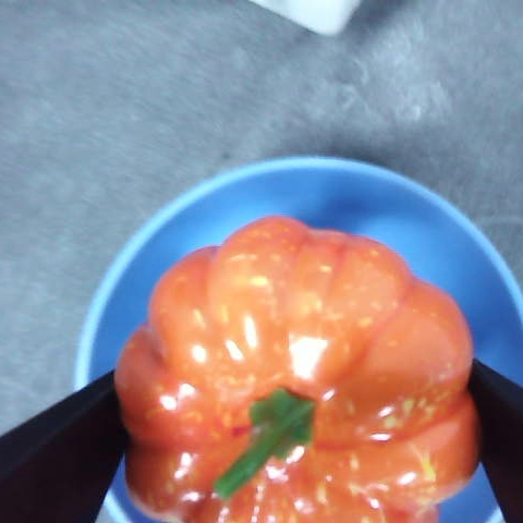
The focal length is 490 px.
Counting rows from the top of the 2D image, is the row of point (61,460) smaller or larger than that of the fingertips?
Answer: The row number is larger for point (61,460).
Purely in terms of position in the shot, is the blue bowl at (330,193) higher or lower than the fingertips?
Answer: The blue bowl at (330,193) is higher in the shot.
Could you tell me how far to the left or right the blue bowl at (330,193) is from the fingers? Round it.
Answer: 1 centimeter right.
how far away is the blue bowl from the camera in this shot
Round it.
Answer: About 17 centimeters.
